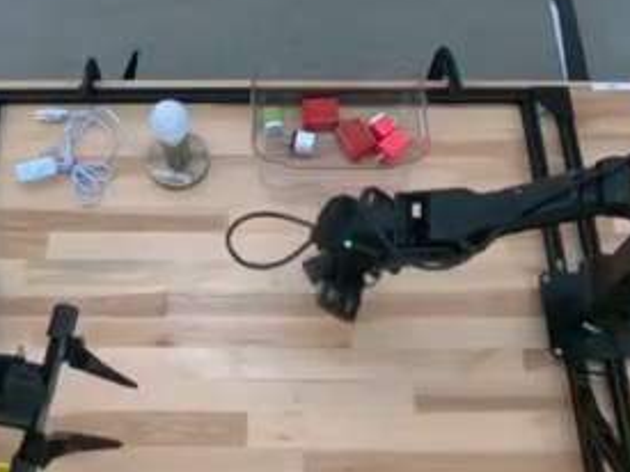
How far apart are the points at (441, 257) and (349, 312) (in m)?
0.168
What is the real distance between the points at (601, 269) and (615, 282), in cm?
3.6
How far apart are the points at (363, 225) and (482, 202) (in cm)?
13.0
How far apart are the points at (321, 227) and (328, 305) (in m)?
0.099
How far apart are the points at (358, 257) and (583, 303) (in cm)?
28.4
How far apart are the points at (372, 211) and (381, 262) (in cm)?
10.5
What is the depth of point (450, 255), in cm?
79.5
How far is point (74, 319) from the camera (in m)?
0.696
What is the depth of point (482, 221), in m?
0.765
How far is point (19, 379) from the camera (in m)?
0.636
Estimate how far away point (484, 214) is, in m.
0.767
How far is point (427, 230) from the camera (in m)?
0.800
